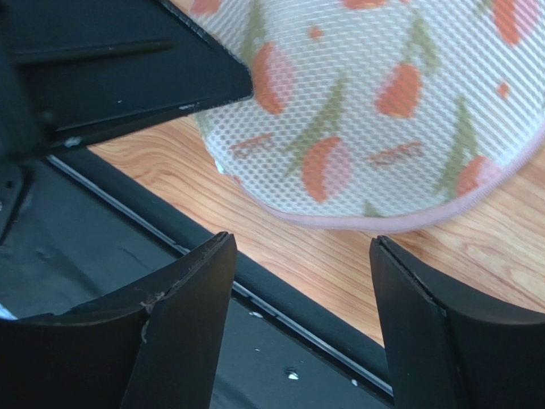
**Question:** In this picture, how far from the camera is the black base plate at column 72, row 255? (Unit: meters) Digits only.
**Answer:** 0.284

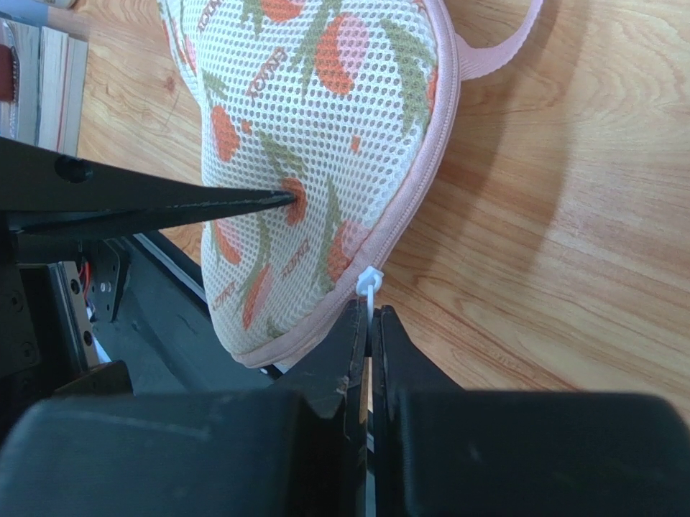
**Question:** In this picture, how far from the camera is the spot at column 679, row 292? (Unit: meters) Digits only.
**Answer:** 0.141

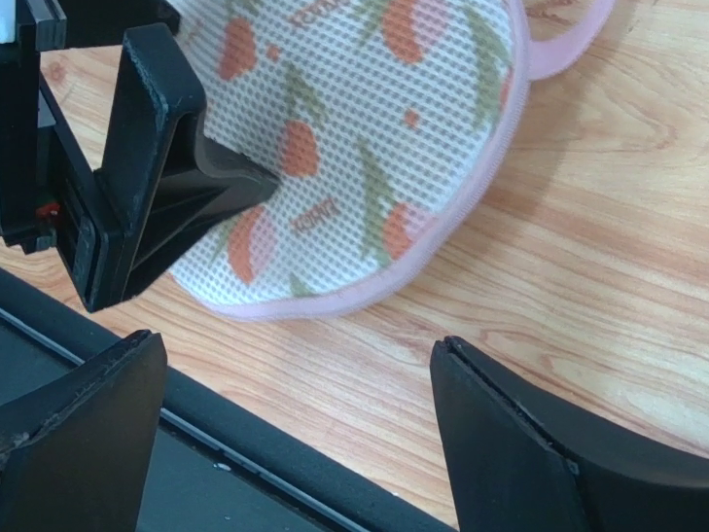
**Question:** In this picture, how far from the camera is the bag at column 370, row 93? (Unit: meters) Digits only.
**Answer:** 0.221

